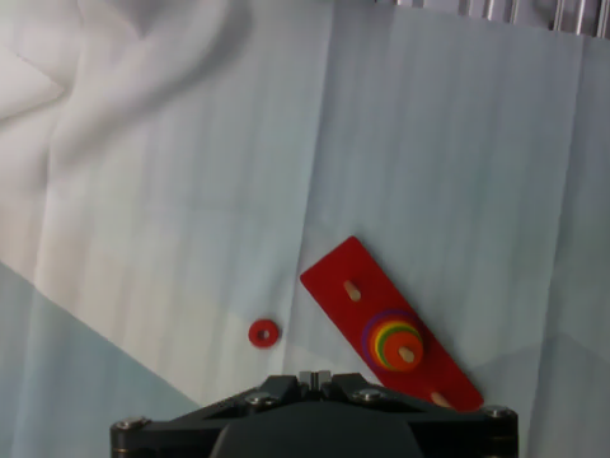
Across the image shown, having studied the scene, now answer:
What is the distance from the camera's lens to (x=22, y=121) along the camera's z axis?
470 mm

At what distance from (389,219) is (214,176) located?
0.15 meters

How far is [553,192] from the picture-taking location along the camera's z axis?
0.48 m

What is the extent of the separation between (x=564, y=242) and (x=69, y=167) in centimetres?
41.5

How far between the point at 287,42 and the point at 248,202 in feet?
0.45

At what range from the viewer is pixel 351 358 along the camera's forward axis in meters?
0.48

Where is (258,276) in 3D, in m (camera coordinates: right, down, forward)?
(-0.038, 0.039, 0.476)

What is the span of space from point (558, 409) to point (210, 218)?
334mm

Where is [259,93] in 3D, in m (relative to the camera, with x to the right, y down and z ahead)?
(-0.037, -0.112, 0.477)

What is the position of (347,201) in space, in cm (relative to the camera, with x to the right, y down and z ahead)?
(3.6, -2.3, 47.8)

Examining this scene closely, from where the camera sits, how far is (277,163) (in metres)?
0.48

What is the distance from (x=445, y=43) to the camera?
1.579 ft

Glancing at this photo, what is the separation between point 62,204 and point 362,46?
0.911 ft

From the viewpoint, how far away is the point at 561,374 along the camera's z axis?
1.580 feet

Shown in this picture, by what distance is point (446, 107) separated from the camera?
48.1 centimetres

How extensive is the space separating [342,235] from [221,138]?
0.13m

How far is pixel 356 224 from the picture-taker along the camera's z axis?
478 mm

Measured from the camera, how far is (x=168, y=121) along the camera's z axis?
18.69 inches
